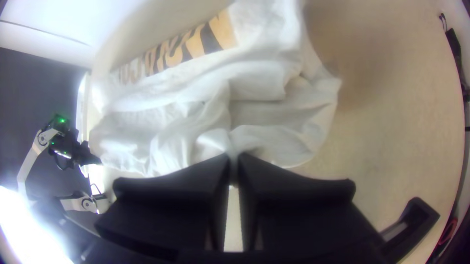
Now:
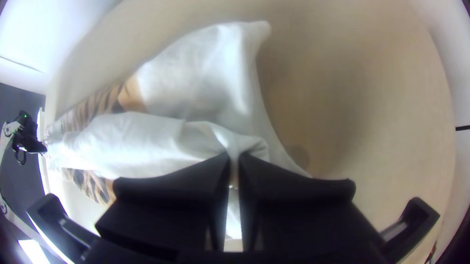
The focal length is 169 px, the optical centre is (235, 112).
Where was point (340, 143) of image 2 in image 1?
[361, 65]
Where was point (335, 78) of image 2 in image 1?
[355, 27]
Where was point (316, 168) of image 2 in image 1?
[346, 80]
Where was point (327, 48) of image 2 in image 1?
[349, 10]
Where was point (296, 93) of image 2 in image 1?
[330, 33]
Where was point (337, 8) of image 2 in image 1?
out of view
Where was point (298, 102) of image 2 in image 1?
[332, 38]
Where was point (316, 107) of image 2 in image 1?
[343, 42]
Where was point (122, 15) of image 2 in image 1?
out of view
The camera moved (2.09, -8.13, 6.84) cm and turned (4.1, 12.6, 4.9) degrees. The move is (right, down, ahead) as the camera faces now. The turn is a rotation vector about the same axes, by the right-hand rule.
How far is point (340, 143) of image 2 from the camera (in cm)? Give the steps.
Same point in image 1: (361, 65)
Lens distortion: too large to triangulate
Estimated depth ≈ 12.0 cm
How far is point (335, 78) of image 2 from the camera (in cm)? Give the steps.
Same point in image 1: (355, 27)
Lens distortion: too large to triangulate
Estimated depth ≈ 12.8 cm
